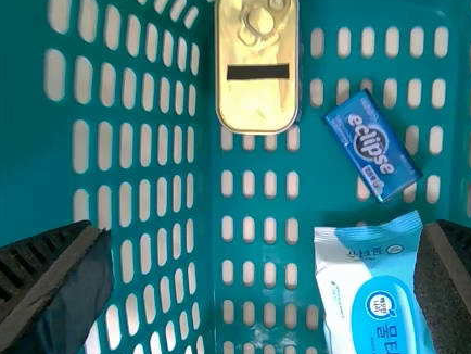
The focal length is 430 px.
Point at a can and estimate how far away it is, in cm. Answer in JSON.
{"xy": [257, 54], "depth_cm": 28.0}
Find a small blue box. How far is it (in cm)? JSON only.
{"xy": [374, 146], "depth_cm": 30.5}
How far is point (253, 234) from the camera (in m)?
0.35
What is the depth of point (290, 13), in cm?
27.4
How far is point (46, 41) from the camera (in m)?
0.18
